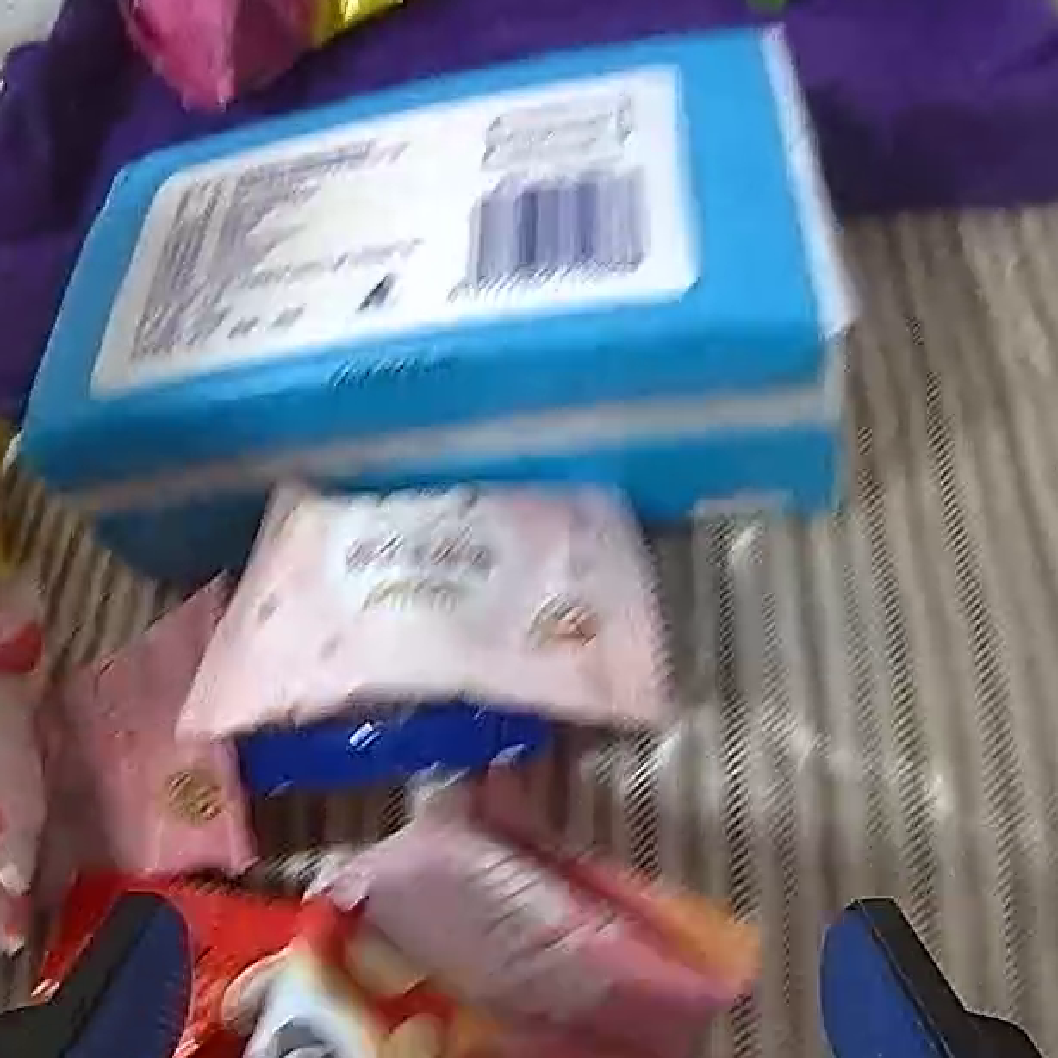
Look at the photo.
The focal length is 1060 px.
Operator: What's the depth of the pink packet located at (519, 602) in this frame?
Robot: It's 0.168 meters away.
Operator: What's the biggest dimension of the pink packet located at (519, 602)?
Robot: Probably 0.072 meters.
